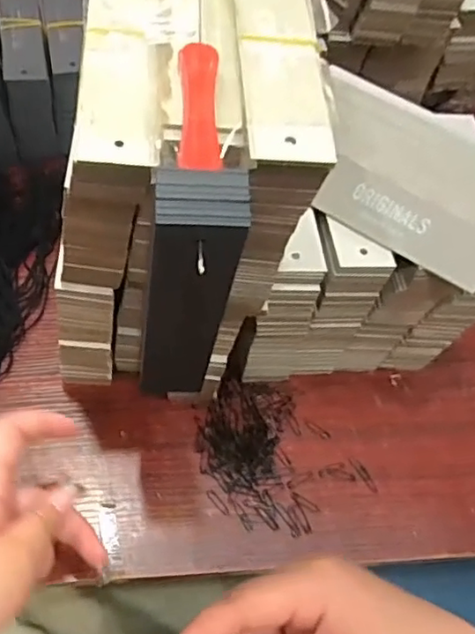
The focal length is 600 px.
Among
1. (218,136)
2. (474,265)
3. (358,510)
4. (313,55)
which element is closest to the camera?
(218,136)

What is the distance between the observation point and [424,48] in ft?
1.590

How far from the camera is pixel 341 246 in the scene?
1.173 ft

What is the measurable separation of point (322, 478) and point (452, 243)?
6.27 inches

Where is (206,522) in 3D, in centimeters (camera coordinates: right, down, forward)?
(-2.0, 12.8, 35.9)

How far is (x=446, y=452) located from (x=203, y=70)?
29.9 centimetres

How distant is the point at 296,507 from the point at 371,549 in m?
0.050

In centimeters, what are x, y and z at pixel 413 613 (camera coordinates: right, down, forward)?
(7.7, 13.4, 27.3)

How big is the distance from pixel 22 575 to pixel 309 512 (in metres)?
0.198

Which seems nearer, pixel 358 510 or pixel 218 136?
pixel 218 136

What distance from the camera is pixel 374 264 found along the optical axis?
1.168 ft

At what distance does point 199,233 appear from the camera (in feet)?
0.684

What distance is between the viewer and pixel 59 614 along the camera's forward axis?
18.22 inches

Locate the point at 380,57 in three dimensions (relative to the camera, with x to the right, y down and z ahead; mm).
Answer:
(96, -182, 480)

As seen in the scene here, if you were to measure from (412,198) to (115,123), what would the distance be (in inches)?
7.11

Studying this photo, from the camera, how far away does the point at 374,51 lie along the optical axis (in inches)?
18.71

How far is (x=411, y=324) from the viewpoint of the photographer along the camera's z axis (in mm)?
409

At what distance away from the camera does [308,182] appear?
0.819 feet

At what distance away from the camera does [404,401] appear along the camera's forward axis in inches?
17.20

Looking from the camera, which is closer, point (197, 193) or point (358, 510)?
point (197, 193)

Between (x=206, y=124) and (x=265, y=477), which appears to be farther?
(x=265, y=477)

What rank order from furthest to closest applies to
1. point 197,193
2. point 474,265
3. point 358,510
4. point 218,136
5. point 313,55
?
1. point 358,510
2. point 474,265
3. point 313,55
4. point 218,136
5. point 197,193

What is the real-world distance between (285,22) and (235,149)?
0.079 meters
